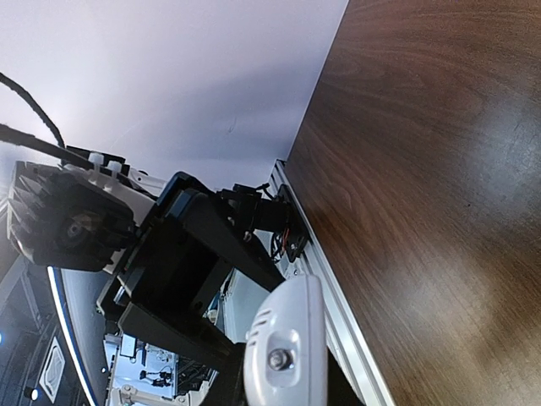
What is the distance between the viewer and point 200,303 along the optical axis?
0.18 meters

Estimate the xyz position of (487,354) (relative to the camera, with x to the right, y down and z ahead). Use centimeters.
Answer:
(16.0, 11.5, 15.2)

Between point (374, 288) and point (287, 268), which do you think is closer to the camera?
point (374, 288)

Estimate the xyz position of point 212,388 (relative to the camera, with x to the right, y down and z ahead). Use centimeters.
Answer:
(-1.7, 5.0, 6.4)

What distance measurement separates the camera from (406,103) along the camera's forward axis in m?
0.31

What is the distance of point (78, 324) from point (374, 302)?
193.66 inches

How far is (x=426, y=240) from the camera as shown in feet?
0.81

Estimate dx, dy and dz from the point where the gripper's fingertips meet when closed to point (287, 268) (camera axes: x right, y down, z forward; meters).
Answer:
(0.023, 0.073, 0.443)

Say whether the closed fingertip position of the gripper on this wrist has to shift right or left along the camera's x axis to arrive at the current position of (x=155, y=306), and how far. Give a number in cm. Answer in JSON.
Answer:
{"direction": "left", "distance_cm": 6.8}

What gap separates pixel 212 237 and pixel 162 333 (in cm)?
5.7

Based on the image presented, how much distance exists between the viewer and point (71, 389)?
3360mm

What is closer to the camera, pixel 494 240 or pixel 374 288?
pixel 494 240

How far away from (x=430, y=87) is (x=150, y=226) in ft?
1.00

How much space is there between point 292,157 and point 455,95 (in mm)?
439

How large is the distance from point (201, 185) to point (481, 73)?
266 millimetres

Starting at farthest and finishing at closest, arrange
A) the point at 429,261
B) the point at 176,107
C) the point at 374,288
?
1. the point at 176,107
2. the point at 374,288
3. the point at 429,261

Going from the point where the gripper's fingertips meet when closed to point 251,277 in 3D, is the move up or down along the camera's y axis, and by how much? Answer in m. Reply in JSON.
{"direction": "up", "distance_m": 0.019}

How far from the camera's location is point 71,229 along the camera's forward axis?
0.304ft

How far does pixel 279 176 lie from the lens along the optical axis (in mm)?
701

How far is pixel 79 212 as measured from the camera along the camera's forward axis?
0.309 feet

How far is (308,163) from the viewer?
0.56m

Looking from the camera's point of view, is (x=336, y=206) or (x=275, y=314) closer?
(x=275, y=314)

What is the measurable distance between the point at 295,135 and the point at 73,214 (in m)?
0.64

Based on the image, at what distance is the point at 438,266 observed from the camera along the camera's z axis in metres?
0.23

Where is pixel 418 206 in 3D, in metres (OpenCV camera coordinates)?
(0.146, 0.005, 0.267)

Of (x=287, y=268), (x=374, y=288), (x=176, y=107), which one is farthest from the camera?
(x=176, y=107)

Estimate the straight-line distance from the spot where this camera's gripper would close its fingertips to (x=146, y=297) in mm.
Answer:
89
